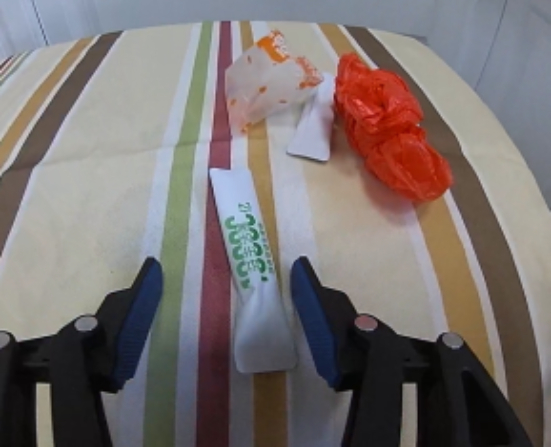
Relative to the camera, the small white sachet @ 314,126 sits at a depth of 175 mm.
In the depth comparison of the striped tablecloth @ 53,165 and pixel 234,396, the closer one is pixel 234,396.
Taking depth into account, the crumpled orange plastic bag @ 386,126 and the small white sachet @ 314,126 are 52 mm apart.
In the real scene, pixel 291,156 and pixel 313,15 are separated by 372 mm, point to point.
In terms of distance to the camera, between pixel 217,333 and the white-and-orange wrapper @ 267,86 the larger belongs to the white-and-orange wrapper @ 267,86.
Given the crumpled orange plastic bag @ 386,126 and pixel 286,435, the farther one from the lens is the crumpled orange plastic bag @ 386,126.
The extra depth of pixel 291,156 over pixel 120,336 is 96 mm.
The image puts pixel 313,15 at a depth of 401 mm.
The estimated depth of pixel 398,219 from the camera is 150 mm.
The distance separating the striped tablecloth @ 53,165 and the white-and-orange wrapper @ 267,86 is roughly 142 mm.
